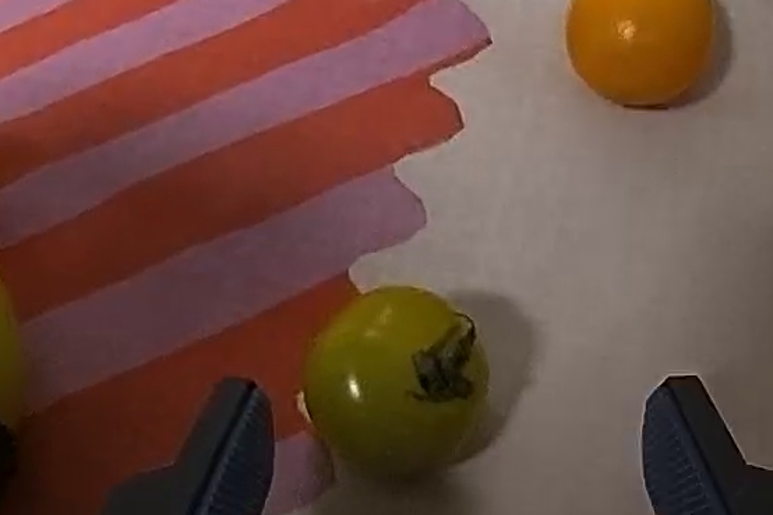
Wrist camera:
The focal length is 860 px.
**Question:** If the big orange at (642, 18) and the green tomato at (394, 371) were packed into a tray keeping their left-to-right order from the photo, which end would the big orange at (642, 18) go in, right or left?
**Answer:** right

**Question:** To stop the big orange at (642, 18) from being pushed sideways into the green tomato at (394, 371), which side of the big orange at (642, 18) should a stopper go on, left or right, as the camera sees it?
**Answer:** left

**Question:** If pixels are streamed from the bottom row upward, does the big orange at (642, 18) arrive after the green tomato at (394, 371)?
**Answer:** yes

